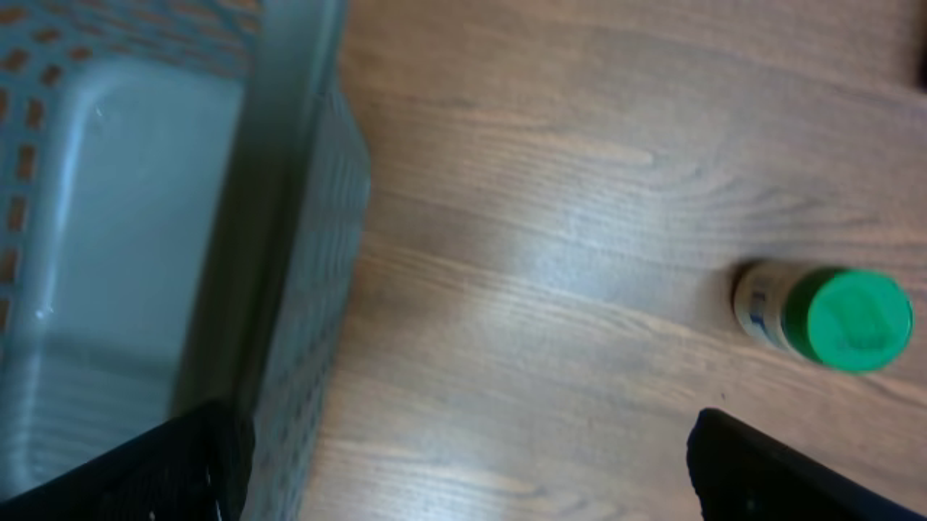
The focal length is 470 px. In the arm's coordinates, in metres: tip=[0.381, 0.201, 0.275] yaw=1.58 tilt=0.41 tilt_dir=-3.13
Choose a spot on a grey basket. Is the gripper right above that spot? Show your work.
Grey basket: at (184, 158)
Where the gripper would land: (465, 287)
Offset right in the picture ~ -0.221 m
Offset up in the picture ~ 0.100 m
Picture right, in the arm's axes = (cos(yaw), sin(yaw)) = (cos(1.58), sin(1.58)) = (-0.009, 1.000)
Picture up, in the arm's axes = (-sin(yaw), cos(yaw)) = (-1.000, -0.009)
Move = offset right * picture right + offset up * picture up = -0.221 * (-0.009, 1.000) + 0.100 * (-1.000, -0.009) = (-0.098, -0.222) m
New position = tip + move = (0.381, 0.201) + (-0.098, -0.222) = (0.283, -0.021) m
Distance to move = sqrt((-0.098)**2 + (-0.222)**2) = 0.243 m
Lined up (within 0.02 m)? 0.243 >= 0.02, so no
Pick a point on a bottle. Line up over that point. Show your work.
Bottle: at (826, 311)
Where the gripper would land: (465, 287)
Offset right in the picture ~ 0.224 m
Offset up in the picture ~ -0.005 m
Picture right, in the arm's axes = (cos(yaw), sin(yaw)) = (cos(1.58), sin(1.58)) = (-0.009, 1.000)
Picture up, in the arm's axes = (-sin(yaw), cos(yaw)) = (-1.000, -0.009)
Move = offset right * picture right + offset up * picture up = 0.224 * (-0.009, 1.000) + (-0.005) * (-1.000, -0.009) = (0.003, 0.224) m
New position = tip + move = (0.381, 0.201) + (0.003, 0.224) = (0.384, 0.425) m
Distance to move = sqrt(0.003**2 + 0.224**2) = 0.224 m
Lined up before the move (within 0.02 m)? 0.224 >= 0.02, so no
